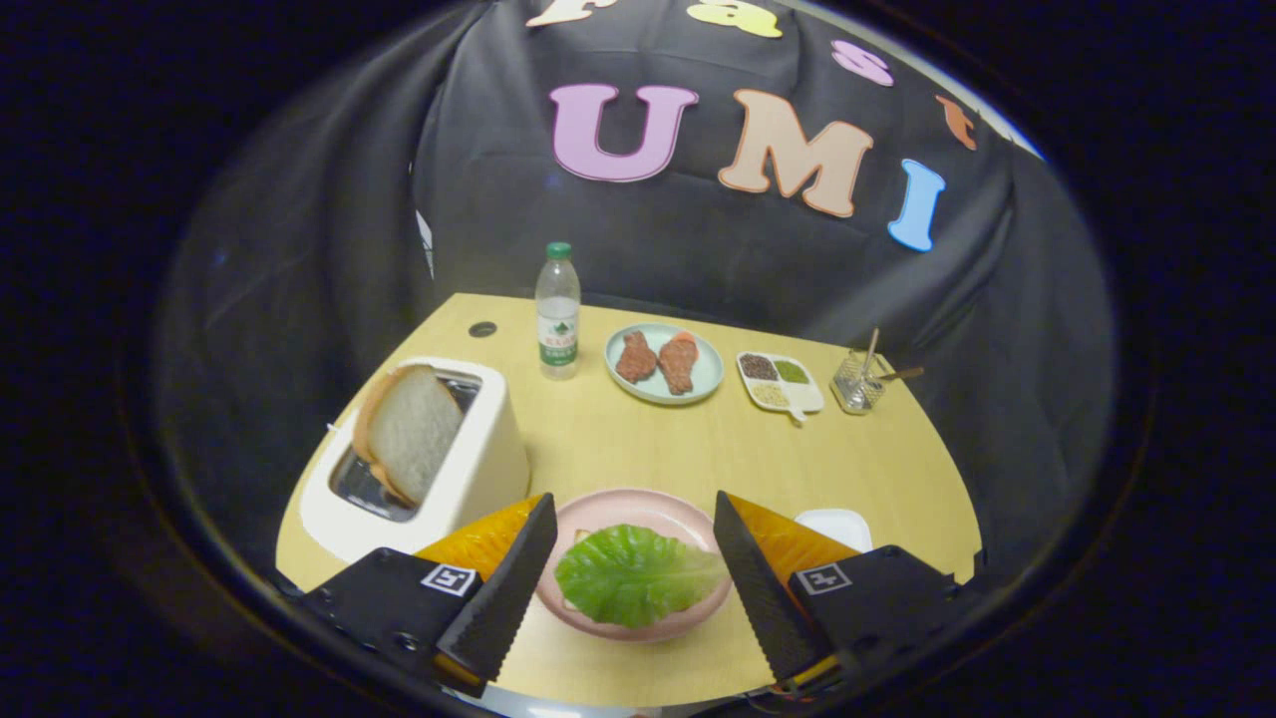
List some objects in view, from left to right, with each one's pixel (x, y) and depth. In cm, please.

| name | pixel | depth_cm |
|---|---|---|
| bread slice | [407, 424] | 16.5 |
| plastic water bottle | [557, 287] | 40.5 |
| green lettuce leaf | [627, 575] | 24.6 |
| brown meat piece | [637, 362] | 54.9 |
| pink plate | [667, 515] | 32.2 |
| brown meat piece | [677, 358] | 56.8 |
| light green plate | [707, 374] | 55.8 |
| white divided sauce dish | [795, 399] | 53.3 |
| white dish | [845, 527] | 32.3 |

